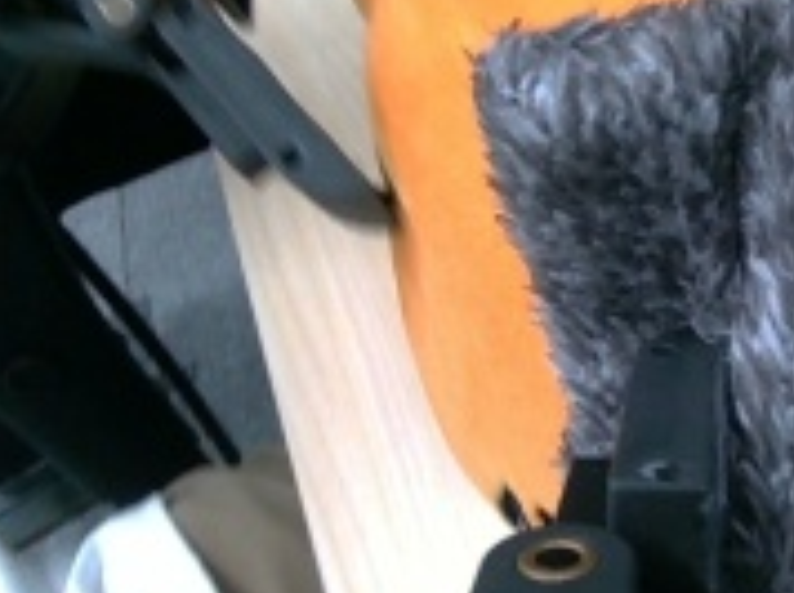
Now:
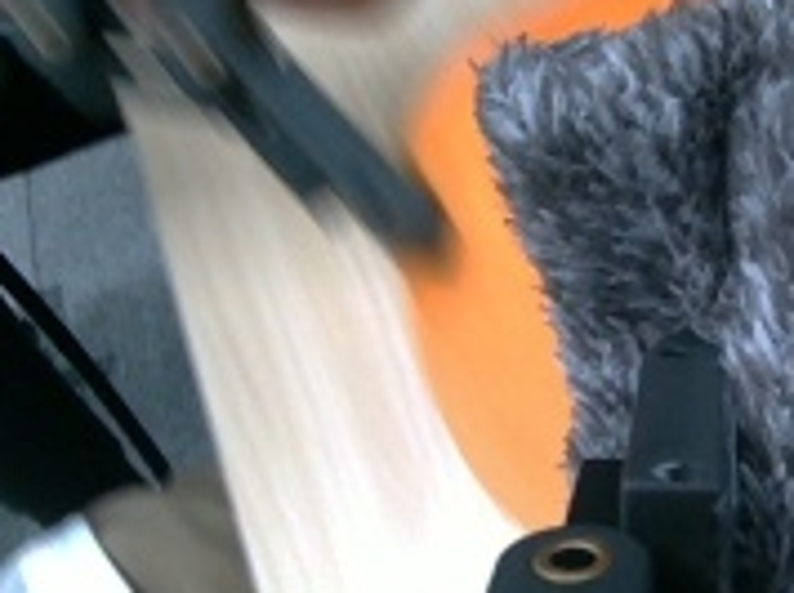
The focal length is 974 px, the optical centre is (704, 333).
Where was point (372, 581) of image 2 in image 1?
[426, 536]
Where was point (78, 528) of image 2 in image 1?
[151, 502]
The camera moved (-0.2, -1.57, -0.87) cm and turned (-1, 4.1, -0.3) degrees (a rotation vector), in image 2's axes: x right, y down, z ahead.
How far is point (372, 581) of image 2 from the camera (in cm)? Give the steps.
Same point in image 1: (426, 536)
Lens distortion: small
With the camera's turn undone = (426, 536) rotated by (1, -4.1, 0.3) degrees = (349, 521)
Parallax in y = 521 - 581 = -60 px
Pixels from centre = 521 - 333 = 188 px
Depth = (focal length * move down - pixels from centre * move ahead) / parallax = (974 * (-1.57) - 188 * (-0.87)) / (-60) = (-1529.18 - (-163.56)) / (-60) = -1365.62 / (-60) = 22.8 cm
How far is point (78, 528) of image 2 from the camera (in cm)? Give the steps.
Same point in image 1: (151, 502)
Lens distortion: small
With the camera's turn undone = (151, 502) rotated by (1, -4.1, 0.3) degrees = (56, 489)
Parallax in y = 489 - 528 = -39 px
Pixels from centre = 489 - 333 = 156 px
Depth = (focal length * move down - pixels from centre * move ahead) / parallax = (974 * (-1.57) - 156 * (-0.87)) / (-39) = (-1529.18 - (-135.72)) / (-39) = -1393.46 / (-39) = 35.7 cm
